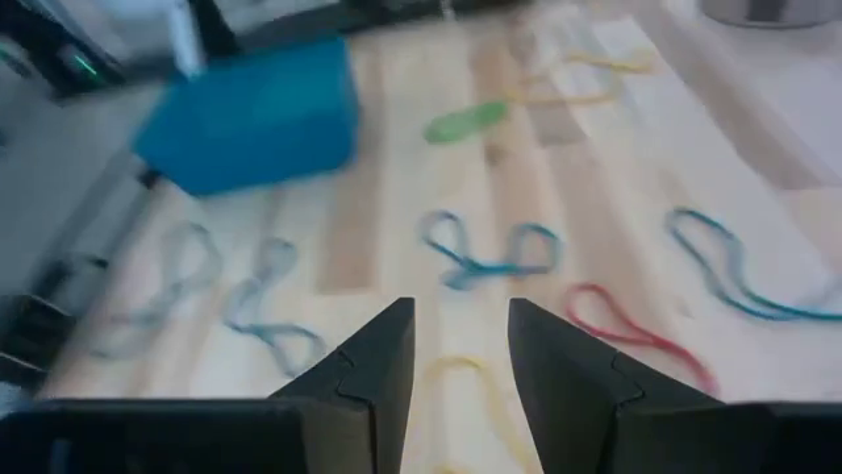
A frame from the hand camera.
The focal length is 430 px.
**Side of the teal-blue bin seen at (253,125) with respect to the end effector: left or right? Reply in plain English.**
The teal-blue bin seen at (253,125)? left.

